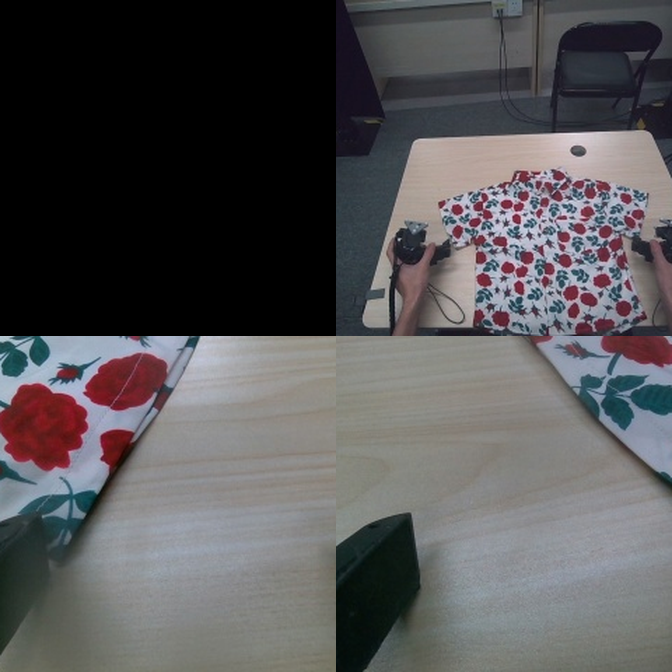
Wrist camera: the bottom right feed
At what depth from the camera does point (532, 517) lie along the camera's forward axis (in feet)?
0.348

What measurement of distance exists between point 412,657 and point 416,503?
1.98 inches

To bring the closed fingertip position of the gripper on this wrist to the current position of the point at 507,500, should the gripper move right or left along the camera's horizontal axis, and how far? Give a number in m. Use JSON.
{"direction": "left", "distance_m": 0.019}

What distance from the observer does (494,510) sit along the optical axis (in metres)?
0.109

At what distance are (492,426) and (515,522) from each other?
1.77 inches

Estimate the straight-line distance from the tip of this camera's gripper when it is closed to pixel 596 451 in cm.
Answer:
3.3

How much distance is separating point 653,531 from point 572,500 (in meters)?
0.030

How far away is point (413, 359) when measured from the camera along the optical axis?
0.493ft

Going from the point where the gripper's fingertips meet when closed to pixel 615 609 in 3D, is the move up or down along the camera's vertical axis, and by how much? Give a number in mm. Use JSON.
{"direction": "down", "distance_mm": 25}

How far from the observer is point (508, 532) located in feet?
0.342

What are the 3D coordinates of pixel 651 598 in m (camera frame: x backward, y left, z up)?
(-0.090, -0.046, -0.029)

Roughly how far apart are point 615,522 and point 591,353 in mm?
90

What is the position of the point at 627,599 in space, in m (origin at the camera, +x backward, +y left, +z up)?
(-0.090, -0.038, -0.030)

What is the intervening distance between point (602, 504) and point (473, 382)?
8.1 cm

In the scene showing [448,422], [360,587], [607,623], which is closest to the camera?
[360,587]

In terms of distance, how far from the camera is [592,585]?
93 mm

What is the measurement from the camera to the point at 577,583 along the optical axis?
94mm

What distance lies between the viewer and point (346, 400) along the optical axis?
14.0cm

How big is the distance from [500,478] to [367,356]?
9.8 cm

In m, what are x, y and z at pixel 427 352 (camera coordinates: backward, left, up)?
(-0.152, 0.037, 0.074)

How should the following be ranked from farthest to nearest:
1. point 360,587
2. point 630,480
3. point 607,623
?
point 630,480 → point 607,623 → point 360,587

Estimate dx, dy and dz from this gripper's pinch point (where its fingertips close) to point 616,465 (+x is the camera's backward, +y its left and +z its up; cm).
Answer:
(-0.1, -2.3, 2.2)

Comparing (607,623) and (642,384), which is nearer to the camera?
(607,623)

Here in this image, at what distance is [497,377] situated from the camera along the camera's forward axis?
0.140 m

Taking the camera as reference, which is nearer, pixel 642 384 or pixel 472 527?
pixel 472 527

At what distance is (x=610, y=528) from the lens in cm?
10.1

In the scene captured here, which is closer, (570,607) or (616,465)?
(570,607)
